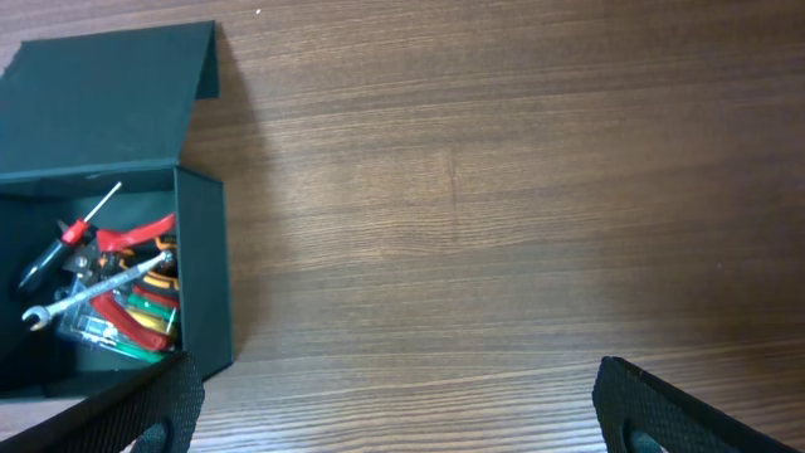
If a grasp were aimed at the exact centre of this view, on which side of the gripper would the screwdriver near [40, 269] be, right or left? Answer: Left
If a spotlight crossed the photo starting at the left edge, would it light the lid near [98, 89] after or before lighting the centre? Answer: Before
